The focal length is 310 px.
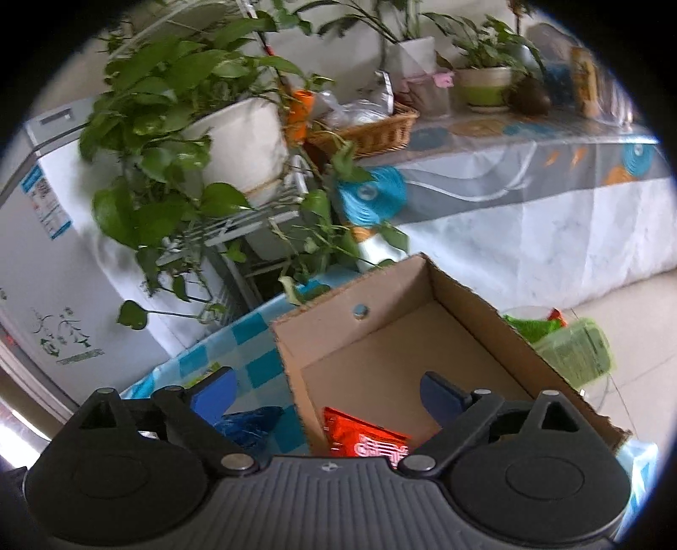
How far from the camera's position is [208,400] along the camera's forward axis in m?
0.099

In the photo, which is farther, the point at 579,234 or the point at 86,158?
the point at 579,234

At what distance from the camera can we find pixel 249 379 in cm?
39.5

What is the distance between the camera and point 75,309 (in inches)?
16.38

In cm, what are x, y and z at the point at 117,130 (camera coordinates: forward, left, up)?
(26.5, 24.0, 18.1)

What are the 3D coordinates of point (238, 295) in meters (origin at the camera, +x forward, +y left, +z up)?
(0.746, 0.217, -0.015)

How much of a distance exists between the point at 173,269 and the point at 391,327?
16.20 inches

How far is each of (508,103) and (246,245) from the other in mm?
699

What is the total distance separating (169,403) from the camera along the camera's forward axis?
0.077 meters

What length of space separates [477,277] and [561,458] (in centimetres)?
54.9

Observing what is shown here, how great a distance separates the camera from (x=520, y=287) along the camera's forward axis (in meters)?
0.550

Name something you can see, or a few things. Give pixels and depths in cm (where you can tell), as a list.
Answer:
- red bag (363, 436): 20.1 cm
- wire rack (248, 227)
- wicker basket (372, 131): 45.3 cm

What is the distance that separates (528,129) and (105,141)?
644mm

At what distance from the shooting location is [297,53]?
0.568 m

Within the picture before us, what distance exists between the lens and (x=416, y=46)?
0.474 metres

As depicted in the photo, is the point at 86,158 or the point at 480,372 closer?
the point at 480,372

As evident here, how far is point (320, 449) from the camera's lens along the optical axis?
22.7cm

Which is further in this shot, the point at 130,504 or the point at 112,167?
the point at 112,167
